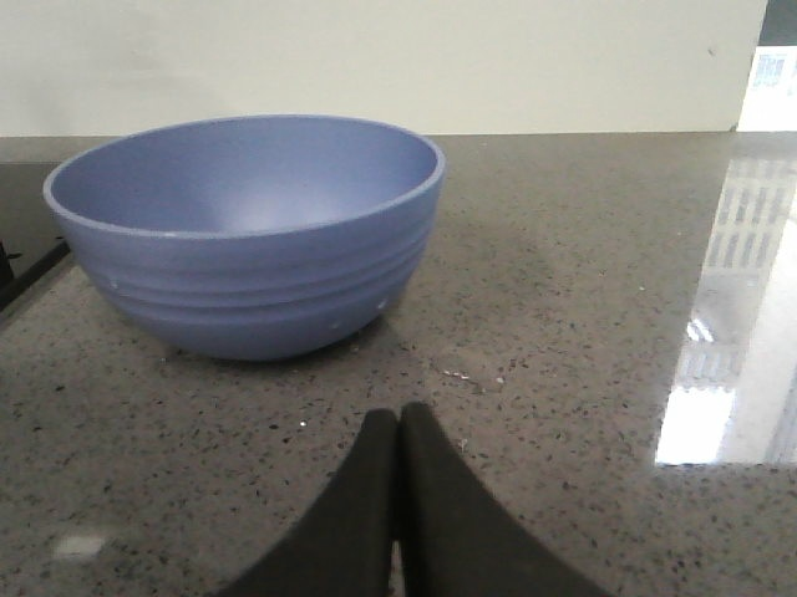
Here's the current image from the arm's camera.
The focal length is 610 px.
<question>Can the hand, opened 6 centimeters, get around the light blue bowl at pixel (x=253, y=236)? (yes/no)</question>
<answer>no</answer>
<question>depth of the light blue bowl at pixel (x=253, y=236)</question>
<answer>approx. 18.6 centimeters</answer>
